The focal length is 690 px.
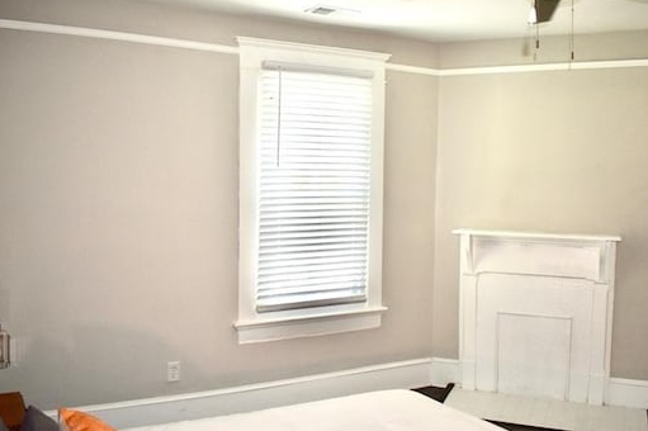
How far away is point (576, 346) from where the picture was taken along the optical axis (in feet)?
15.6

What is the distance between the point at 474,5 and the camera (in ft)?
13.4

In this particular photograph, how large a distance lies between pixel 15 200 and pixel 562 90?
3608 millimetres

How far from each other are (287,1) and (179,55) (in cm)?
74

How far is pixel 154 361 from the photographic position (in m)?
4.24

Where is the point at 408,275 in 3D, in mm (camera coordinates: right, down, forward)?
(637, 451, 5132)

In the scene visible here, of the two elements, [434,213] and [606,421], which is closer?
[606,421]

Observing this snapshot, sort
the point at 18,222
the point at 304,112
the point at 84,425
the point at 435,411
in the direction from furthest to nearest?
the point at 304,112 > the point at 18,222 > the point at 435,411 > the point at 84,425

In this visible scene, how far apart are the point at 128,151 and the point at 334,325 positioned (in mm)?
1804

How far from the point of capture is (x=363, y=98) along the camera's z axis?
189 inches

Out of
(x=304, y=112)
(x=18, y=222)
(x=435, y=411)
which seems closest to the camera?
(x=435, y=411)

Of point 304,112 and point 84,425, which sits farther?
point 304,112

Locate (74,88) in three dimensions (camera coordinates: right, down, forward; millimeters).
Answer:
(-1400, -714, 3947)

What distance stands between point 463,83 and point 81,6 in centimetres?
267

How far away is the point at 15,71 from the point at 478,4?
262 cm

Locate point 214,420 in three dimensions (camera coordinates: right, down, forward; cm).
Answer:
(-45, 85, 287)

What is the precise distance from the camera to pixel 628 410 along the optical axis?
4585mm

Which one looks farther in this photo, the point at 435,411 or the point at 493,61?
the point at 493,61

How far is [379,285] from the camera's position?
4.96 meters

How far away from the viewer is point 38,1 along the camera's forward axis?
385cm

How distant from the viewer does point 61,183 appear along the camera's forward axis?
3.94 m

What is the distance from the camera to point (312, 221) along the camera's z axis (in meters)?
4.66

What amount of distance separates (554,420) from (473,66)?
256cm
